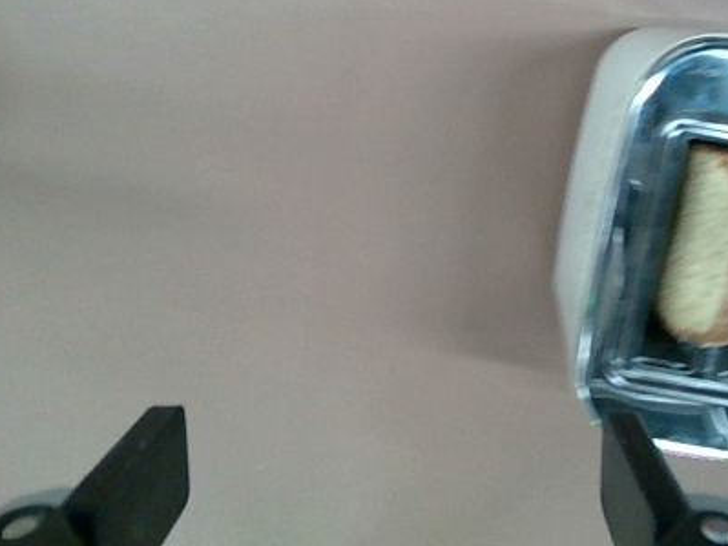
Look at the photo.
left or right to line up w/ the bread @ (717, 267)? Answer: Right.
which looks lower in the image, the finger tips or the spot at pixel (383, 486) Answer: The spot at pixel (383, 486).
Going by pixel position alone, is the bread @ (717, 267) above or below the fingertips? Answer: Above.
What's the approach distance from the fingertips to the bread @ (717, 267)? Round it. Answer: 0.21 meters.
